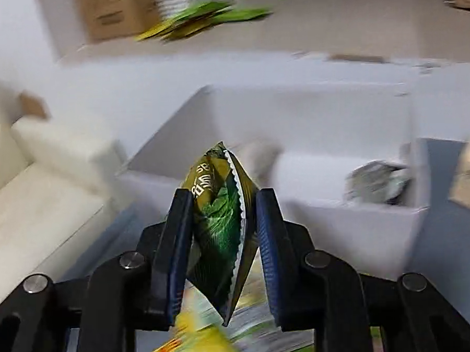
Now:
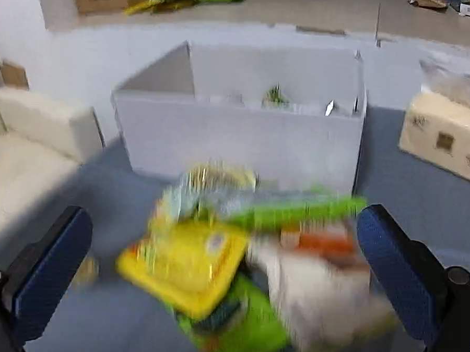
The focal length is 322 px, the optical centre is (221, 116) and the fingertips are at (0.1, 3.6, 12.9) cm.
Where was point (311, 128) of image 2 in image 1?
[362, 219]
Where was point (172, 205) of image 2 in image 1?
[199, 304]
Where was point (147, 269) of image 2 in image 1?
out of view
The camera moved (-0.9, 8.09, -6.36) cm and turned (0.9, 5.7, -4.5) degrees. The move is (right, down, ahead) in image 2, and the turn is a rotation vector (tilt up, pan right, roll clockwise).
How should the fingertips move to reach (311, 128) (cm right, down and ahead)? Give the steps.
In image 1: (362, 219)
Lens distortion: too large to triangulate
Depth: about 29.5 cm
Right of the camera: about 8.5 cm
Down from the camera: about 1.1 cm
Offset = (right, down, depth) - fingertips = (8.5, 1.1, 29.5) - (0.1, 3.6, 12.9) = (8.4, -2.5, 16.6) cm
Between the fingers? no
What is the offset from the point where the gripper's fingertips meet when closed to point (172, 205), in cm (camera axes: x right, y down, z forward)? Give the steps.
In image 1: (199, 304)
Lens distortion: too large to triangulate
Depth: about 29.5 cm
Right of the camera: about -4.7 cm
Down from the camera: about 8.4 cm
Offset = (right, down, depth) - fingertips = (-4.7, 8.4, 29.5) - (0.1, 3.6, 12.9) = (-4.8, 4.8, 16.6) cm
Between the fingers? no
